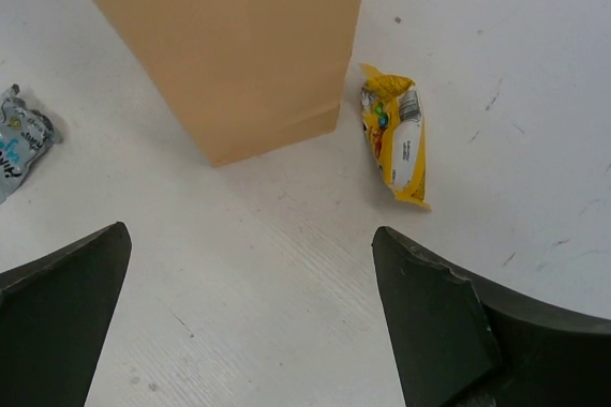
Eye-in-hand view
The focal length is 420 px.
The yellow packet measures 4.6 centimetres across.
The longest visible dimension of the yellow packet is 9.7 centimetres.
The yellow packet has a depth from the camera of 33.7 centimetres.
